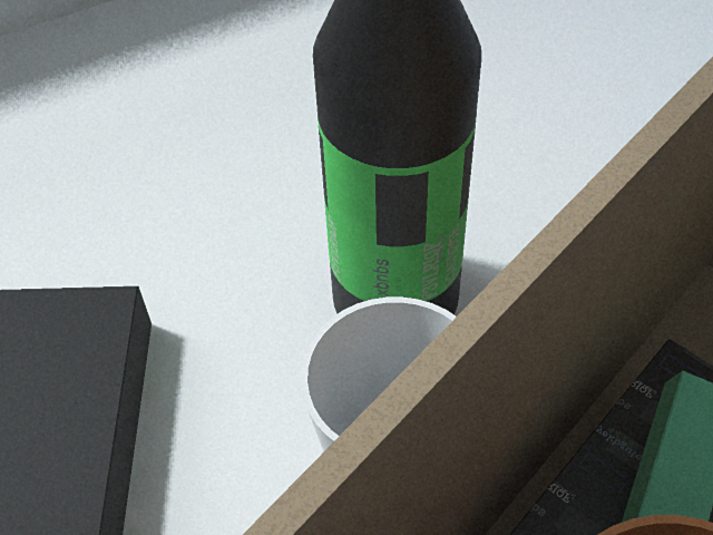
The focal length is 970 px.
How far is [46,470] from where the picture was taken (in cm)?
47.9

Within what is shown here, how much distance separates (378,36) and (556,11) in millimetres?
384

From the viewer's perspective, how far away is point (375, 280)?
1.683 ft

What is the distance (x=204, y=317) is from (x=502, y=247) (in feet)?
0.614

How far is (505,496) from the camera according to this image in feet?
1.561

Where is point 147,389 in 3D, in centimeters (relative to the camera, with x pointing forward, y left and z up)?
(55.0, 11.6, -6.8)

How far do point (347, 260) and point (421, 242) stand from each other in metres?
0.047

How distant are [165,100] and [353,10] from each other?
319 millimetres

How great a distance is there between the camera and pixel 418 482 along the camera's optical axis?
337mm

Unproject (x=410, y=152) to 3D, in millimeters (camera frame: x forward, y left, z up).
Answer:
(434, -24, 52)

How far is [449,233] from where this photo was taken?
0.496 meters

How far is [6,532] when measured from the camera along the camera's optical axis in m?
0.461

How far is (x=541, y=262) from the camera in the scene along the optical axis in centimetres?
32.0

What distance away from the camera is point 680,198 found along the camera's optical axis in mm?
423

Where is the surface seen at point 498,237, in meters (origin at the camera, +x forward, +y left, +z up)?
(0.608, -0.089, 0.019)

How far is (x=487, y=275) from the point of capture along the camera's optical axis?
0.590 metres
